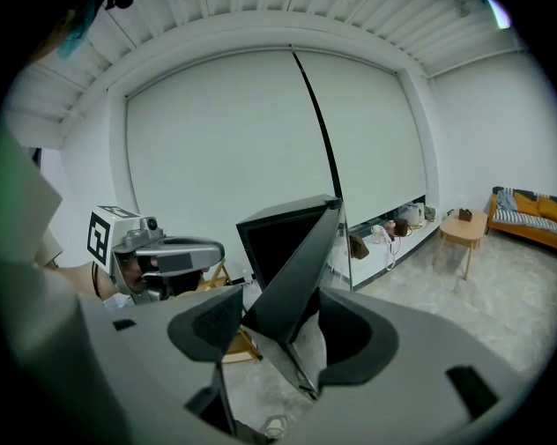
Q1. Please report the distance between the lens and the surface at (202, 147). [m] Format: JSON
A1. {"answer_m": 0.880}

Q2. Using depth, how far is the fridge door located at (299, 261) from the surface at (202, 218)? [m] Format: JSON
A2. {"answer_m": 1.067}

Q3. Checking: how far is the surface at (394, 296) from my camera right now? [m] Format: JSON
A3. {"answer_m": 0.929}

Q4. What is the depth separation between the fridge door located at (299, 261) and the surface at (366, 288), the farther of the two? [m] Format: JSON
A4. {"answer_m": 0.992}

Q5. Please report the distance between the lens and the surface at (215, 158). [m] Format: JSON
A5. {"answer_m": 0.918}

